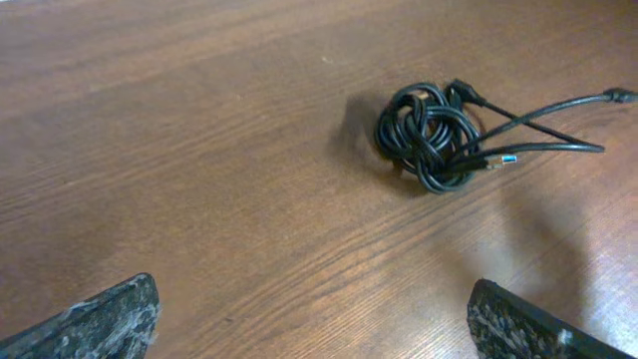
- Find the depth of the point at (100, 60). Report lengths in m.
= 0.322
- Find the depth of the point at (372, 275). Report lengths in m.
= 0.277
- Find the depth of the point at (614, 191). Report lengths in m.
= 0.360
